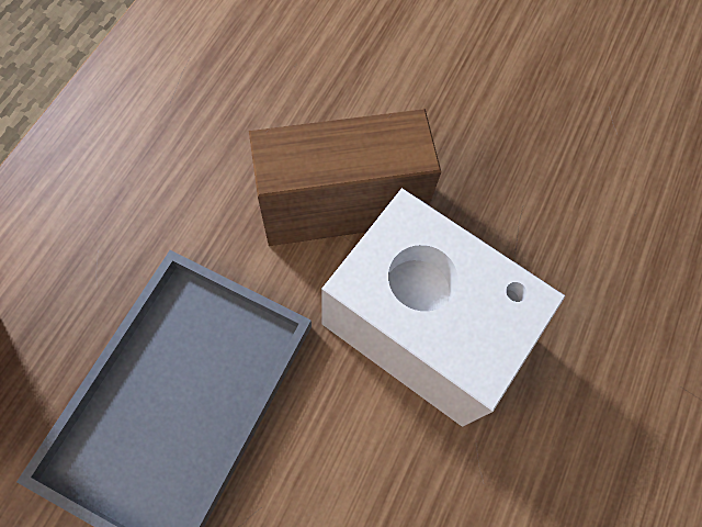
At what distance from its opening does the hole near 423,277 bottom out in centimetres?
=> 1.6 cm
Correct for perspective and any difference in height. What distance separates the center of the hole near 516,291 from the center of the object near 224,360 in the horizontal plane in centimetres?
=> 13.7 cm
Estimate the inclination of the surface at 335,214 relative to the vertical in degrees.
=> 0°
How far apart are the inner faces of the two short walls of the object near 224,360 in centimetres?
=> 10.0 cm
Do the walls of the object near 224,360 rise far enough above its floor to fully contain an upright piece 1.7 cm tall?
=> no
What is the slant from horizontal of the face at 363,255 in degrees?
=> 0°
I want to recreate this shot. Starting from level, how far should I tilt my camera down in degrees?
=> 69°
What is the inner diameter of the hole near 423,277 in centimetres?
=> 2.6 cm
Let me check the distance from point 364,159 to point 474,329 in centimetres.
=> 8.0 cm
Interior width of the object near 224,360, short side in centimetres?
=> 6.3 cm
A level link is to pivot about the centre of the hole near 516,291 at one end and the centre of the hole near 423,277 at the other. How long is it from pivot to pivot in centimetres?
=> 3.5 cm
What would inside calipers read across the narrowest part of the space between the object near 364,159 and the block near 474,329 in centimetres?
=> 0.4 cm
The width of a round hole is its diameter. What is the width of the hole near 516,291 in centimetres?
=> 0.8 cm
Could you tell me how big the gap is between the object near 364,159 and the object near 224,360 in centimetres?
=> 2.5 cm
